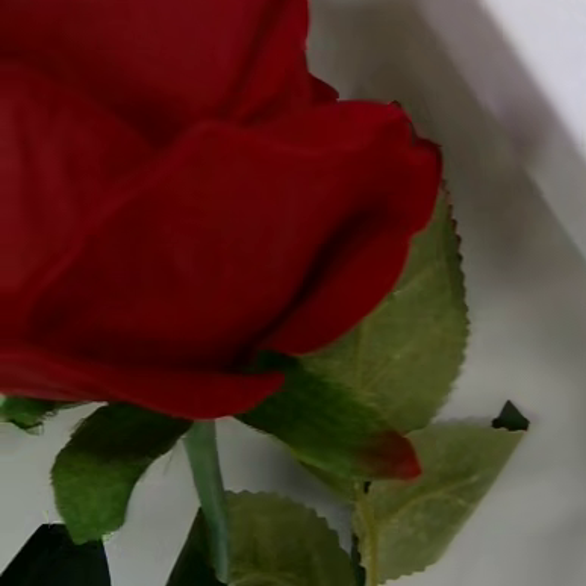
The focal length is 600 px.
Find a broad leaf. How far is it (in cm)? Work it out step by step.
Position in the image: (412, 527)
Edges: (379, 560), (476, 422)
Apparent size = sqrt((476 - 379)^2 + (560 - 422)^2) = 169 px
True size ≈ 3.5 cm
Depth = focal length * true size / apparent size = 600 * 3.5 / 169 = 12.4 cm
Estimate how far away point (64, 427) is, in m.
0.134
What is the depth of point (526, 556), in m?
0.127
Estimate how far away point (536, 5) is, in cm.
7.4
